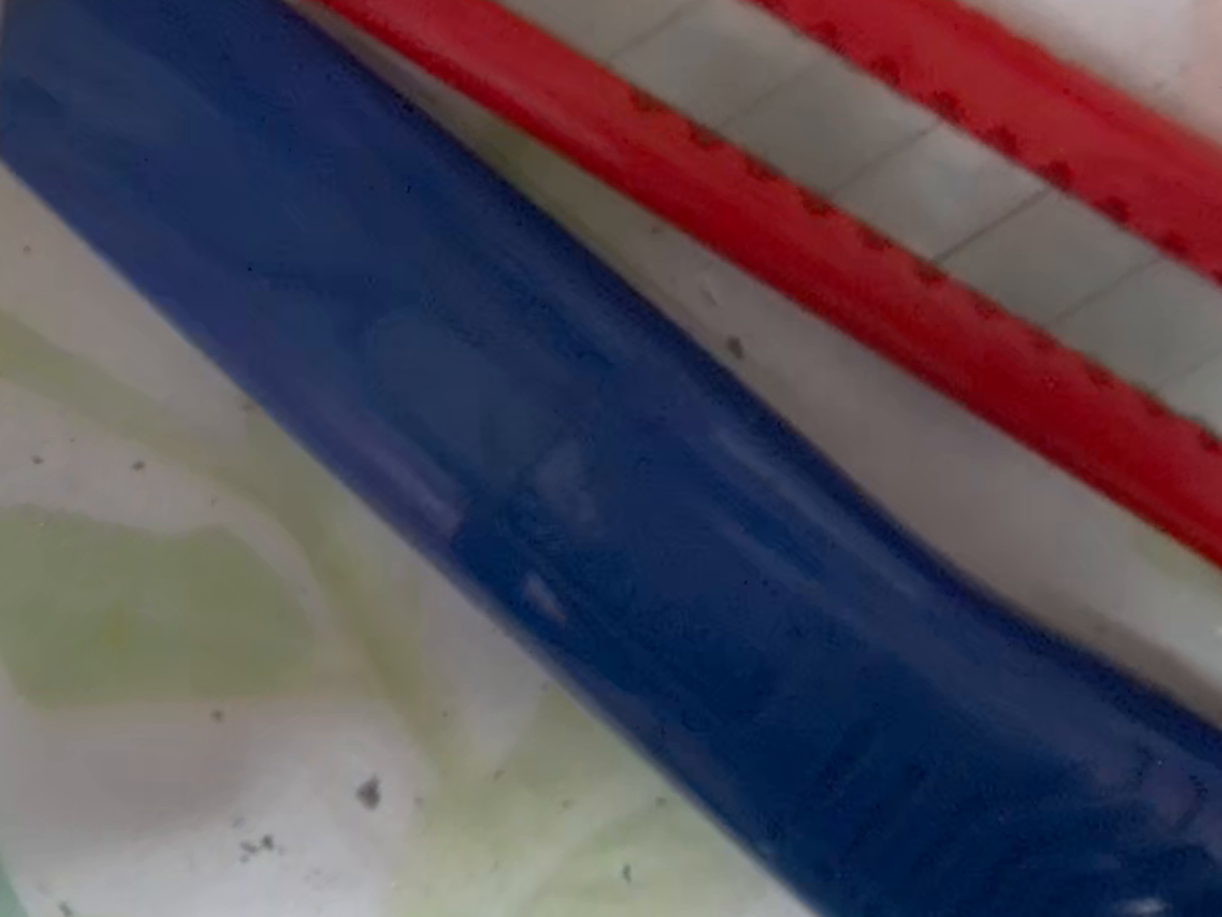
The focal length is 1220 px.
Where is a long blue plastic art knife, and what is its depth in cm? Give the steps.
Location: (1085, 876)
Endpoints: (643, 749), (853, 486)
Size in pixels = √((853 − 643)² + (749 − 486)²) = 337 px
Actual size ≈ 2.6 cm
Distance from the camera = focal length × actual size ÷ size in pixels = 1220 × 2.6 ÷ 337 = 9.4 cm
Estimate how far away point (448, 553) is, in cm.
9.9
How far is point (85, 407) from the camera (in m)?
0.111
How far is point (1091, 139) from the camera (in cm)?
9.2
